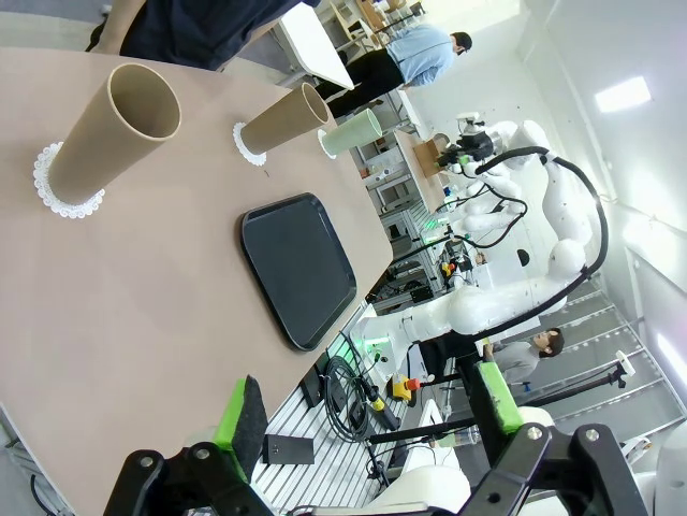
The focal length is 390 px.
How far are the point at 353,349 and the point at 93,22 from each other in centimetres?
188.4

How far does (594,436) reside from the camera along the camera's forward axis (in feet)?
0.27

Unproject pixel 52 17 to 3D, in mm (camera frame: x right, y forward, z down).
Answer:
(-1282, 1109, -1075)

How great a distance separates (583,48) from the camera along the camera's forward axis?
291.9cm

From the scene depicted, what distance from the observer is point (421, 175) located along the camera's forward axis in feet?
8.55

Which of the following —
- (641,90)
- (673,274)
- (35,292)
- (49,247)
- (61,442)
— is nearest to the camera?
(61,442)

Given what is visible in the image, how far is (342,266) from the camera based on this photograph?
0.91 metres

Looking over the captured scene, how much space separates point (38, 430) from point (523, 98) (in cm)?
522.7

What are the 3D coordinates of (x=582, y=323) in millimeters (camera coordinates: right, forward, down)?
(3027, 4225, 774)

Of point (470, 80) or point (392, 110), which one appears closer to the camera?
point (392, 110)

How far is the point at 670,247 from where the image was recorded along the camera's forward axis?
2626 mm

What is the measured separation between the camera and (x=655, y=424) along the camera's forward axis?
7.833 feet

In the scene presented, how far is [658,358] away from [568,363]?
108.8 centimetres

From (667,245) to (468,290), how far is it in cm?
308.0

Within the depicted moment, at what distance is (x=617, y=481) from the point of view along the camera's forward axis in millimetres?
64

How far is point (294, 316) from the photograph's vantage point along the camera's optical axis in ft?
2.21

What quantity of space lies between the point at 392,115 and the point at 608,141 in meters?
2.31

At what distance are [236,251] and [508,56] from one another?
482.2 centimetres

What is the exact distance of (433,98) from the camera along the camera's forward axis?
14.976 ft

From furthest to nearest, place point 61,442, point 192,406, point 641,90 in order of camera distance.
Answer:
point 641,90
point 192,406
point 61,442

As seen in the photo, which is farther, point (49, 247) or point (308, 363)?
point (308, 363)

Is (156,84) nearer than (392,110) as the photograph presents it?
Yes

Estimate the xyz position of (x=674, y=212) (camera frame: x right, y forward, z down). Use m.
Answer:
(2.839, 2.431, -0.421)
